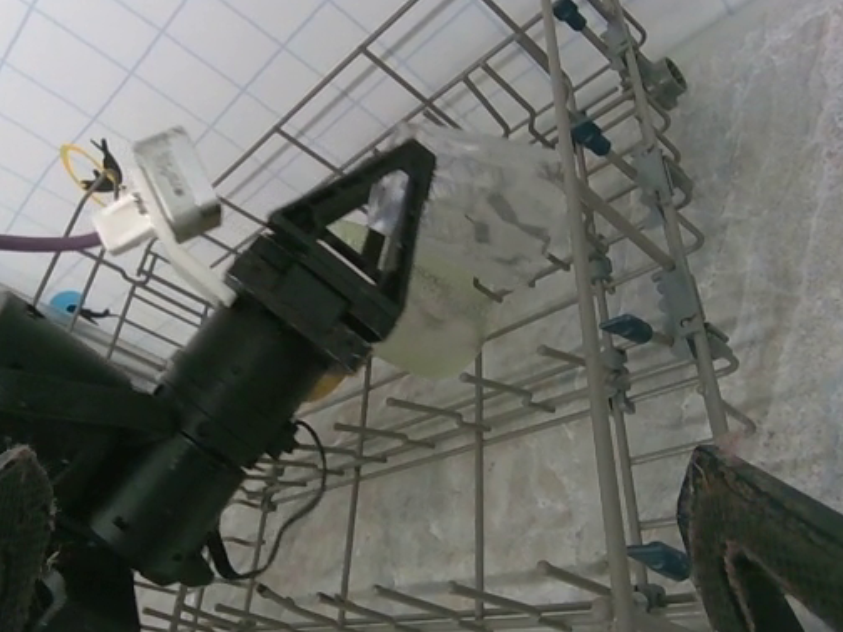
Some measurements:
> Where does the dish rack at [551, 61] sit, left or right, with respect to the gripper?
right
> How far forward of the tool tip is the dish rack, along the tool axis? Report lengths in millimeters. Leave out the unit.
215
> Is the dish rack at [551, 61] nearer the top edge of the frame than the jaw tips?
yes
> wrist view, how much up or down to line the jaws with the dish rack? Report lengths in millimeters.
up: 22
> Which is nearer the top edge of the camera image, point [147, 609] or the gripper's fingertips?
the gripper's fingertips
